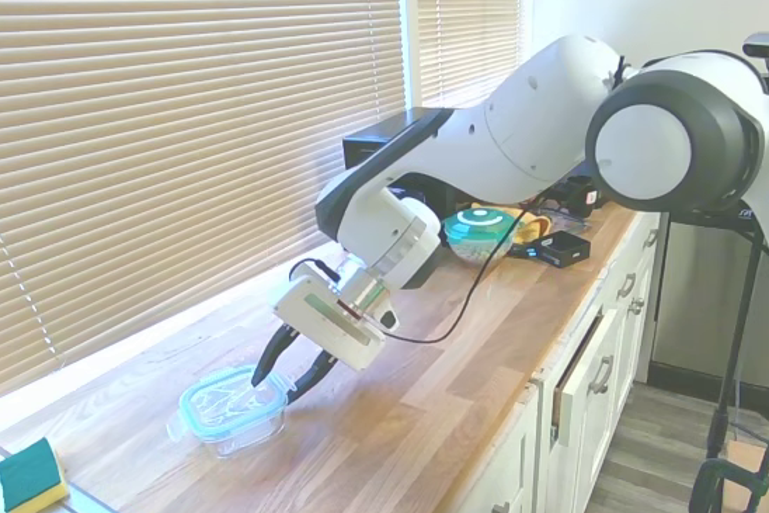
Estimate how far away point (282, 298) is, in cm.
75.0
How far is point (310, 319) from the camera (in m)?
0.785
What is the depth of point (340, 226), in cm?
69.8
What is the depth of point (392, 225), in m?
0.701
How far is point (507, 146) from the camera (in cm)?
53.0
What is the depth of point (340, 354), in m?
0.835
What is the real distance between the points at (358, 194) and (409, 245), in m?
0.091
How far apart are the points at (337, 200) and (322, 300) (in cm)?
16.9
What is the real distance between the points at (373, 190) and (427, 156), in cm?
9.8
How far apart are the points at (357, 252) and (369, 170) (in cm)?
11.9
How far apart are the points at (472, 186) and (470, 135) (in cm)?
5.3
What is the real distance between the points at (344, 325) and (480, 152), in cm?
37.7
